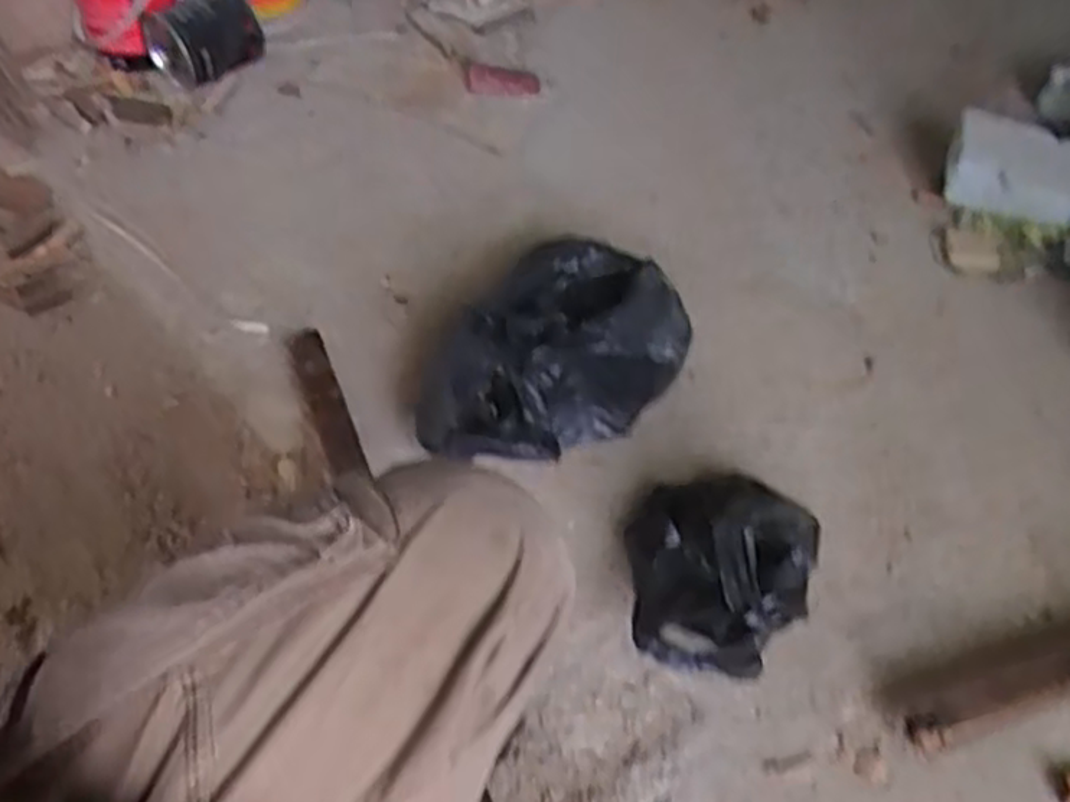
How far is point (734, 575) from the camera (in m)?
0.727
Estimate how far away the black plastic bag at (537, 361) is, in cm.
93.7
